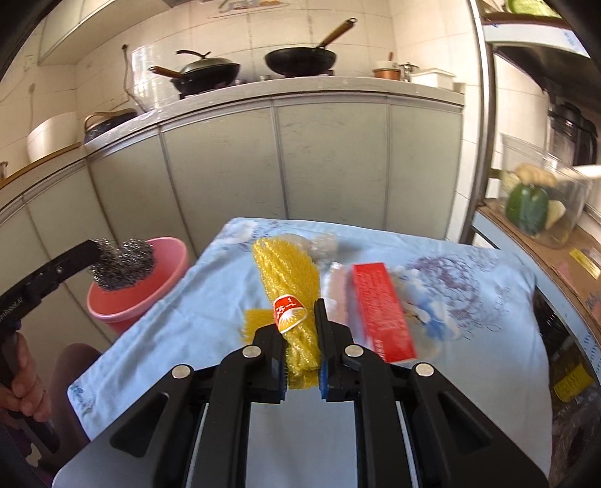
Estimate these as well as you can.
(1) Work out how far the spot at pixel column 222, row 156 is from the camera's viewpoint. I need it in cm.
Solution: Somewhere near 69.4 centimeters.
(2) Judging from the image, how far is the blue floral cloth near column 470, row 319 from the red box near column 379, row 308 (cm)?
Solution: Just about 12.2 centimeters.
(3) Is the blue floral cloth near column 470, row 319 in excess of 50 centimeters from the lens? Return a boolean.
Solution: false
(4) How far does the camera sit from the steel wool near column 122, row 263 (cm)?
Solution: Maybe 14.9 centimeters.
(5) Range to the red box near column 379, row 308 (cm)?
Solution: It's roughly 22.2 centimeters from the lens.
